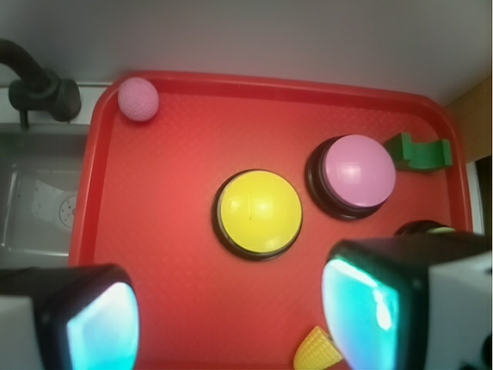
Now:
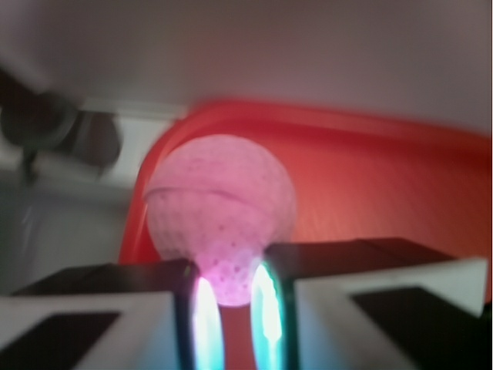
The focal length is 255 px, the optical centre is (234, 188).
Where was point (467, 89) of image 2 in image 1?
[261, 55]
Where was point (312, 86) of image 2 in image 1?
[186, 61]
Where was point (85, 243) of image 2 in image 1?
[62, 161]
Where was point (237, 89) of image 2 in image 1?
[148, 65]
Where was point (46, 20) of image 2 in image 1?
[40, 30]
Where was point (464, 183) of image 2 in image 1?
[278, 108]
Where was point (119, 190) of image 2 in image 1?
[83, 128]
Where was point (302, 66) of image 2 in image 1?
[177, 50]
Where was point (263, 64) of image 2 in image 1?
[158, 50]
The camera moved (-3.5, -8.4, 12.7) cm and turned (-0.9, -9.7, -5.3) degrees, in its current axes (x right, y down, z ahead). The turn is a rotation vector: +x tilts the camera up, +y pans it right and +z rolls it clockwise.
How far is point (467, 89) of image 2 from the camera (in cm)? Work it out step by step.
Match in image 1: (261, 55)
Lens distortion: too large to triangulate
Estimated depth ≈ 11.4 cm
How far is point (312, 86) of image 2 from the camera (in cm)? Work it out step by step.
Match in image 1: (186, 61)
Lens distortion: small
With the camera's turn undone = (186, 61) rotated by (0.9, 9.7, 5.3) degrees = (241, 56)
Parallax in x = 241 − 312 = -71 px
Pixels from centre = 241 − 234 = 7 px
Depth = (focal length × move right − pixels from centre × move ahead) ÷ parallax = (255 × (-3.5) − 7 × 12.7) ÷ (-71) = (-892.5 − 88.9) ÷ (-71) = -981.4 ÷ (-71) = 13.8 cm
